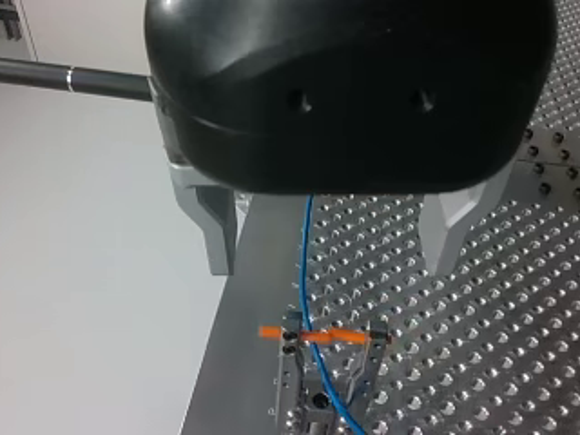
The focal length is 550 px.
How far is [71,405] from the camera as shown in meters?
0.958

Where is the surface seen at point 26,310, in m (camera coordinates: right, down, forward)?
(-0.532, 0.189, 1.110)

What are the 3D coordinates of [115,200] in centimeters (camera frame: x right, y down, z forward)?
(-43.7, -4.3, 138.0)

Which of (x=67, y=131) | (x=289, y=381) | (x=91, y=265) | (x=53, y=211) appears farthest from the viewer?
(x=67, y=131)

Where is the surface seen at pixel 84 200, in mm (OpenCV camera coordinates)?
(-512, -43, 1378)

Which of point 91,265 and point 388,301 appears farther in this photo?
point 91,265

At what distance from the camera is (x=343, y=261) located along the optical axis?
41.8 centimetres

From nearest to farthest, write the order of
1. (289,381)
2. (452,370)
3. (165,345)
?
(289,381), (452,370), (165,345)

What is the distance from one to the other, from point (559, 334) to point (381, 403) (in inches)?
5.53

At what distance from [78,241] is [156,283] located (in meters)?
0.234

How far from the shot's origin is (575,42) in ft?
2.433

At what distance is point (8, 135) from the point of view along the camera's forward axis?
1580 millimetres

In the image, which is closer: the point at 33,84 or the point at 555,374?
the point at 555,374

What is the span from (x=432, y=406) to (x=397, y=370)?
30mm

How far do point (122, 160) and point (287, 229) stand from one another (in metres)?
1.179

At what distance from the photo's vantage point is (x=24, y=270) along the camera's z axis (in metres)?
1.195

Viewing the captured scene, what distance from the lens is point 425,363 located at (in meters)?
0.355

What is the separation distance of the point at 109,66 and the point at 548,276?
1.744 meters

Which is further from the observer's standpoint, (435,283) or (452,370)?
(435,283)

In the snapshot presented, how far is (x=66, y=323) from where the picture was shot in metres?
1.089

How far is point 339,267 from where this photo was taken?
41.0cm

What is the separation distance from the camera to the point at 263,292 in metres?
0.388

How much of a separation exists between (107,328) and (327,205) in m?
0.767
